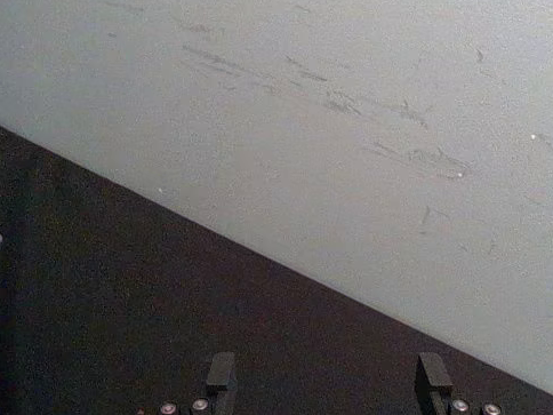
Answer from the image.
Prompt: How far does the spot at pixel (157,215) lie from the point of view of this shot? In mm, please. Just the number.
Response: 452

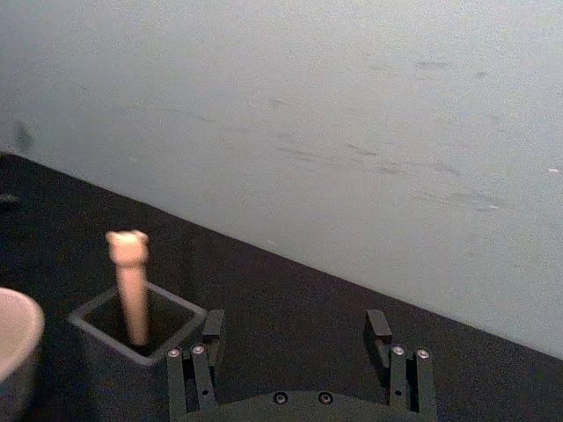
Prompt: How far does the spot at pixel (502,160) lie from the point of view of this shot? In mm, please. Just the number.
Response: 359

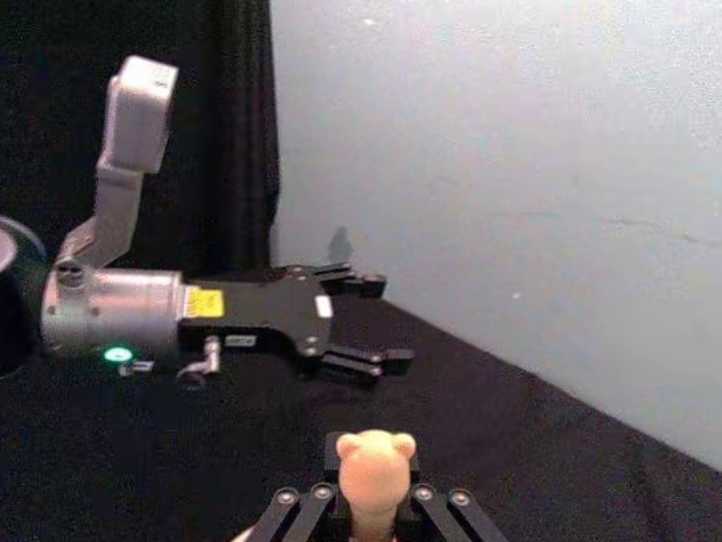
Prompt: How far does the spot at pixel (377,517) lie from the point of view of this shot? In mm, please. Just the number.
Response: 130

